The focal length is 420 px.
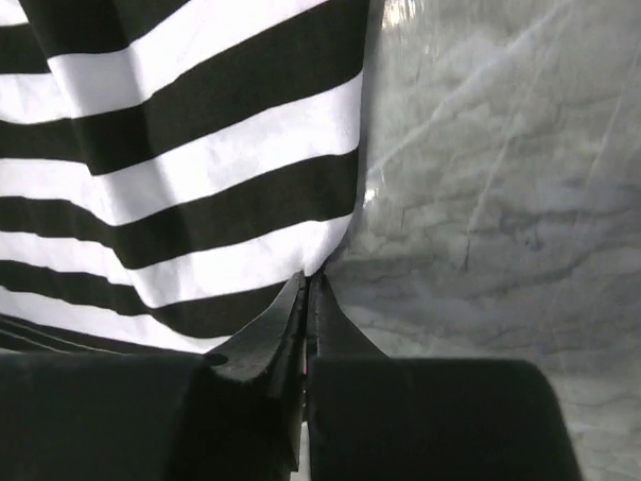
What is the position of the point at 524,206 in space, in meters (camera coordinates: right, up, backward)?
(0.057, 0.009, -0.114)

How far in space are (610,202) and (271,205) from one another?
0.10 meters

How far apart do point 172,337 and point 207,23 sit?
0.445 feet

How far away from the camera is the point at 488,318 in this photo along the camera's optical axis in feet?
0.43

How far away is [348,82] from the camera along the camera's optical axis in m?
0.12

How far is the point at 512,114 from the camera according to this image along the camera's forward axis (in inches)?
4.19

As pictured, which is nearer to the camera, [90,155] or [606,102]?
[606,102]

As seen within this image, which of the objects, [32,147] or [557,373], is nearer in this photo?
[557,373]

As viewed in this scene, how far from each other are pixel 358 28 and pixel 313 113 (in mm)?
27

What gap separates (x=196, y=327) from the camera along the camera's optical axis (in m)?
0.18

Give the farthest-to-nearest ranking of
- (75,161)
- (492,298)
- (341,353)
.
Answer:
1. (75,161)
2. (492,298)
3. (341,353)

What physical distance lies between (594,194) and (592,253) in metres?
0.02

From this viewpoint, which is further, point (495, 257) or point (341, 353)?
point (495, 257)

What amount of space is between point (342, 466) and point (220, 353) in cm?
5.6

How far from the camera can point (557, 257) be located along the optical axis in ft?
0.38

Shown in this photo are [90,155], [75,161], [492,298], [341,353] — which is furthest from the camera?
[75,161]

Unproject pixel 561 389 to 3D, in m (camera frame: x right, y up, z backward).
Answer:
(0.077, -0.047, -0.131)

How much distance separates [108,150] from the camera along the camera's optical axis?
0.16 m

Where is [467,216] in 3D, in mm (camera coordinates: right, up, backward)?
(43, 7, -122)

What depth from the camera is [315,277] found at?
0.14 meters

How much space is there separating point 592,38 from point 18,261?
0.889 ft

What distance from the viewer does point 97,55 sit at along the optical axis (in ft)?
0.47

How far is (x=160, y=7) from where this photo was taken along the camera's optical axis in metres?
0.13
